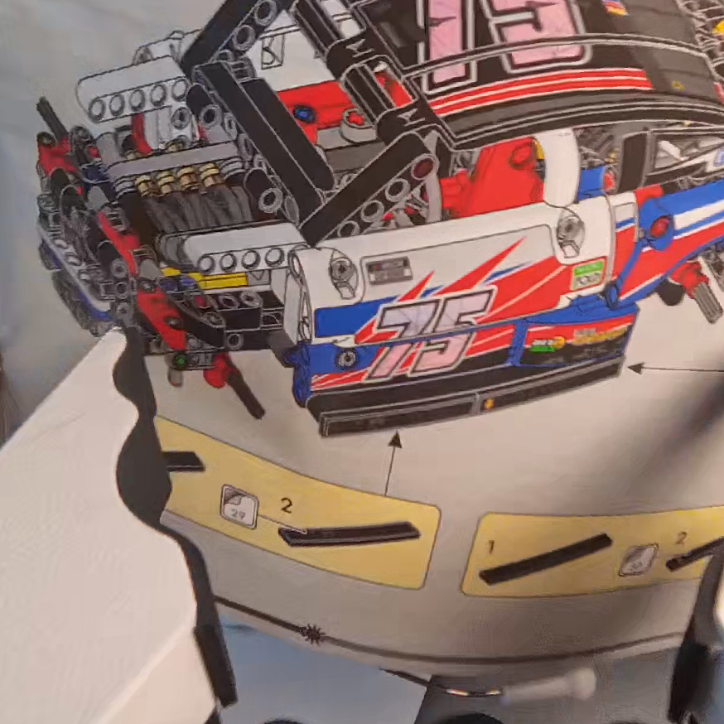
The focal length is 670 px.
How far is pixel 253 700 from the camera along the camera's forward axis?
320 mm

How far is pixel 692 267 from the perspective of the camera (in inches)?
4.44

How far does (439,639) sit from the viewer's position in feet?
0.512

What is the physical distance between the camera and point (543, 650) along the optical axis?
15.4 cm

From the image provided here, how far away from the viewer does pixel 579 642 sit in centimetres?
15.2

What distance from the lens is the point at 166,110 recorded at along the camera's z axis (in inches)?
5.27
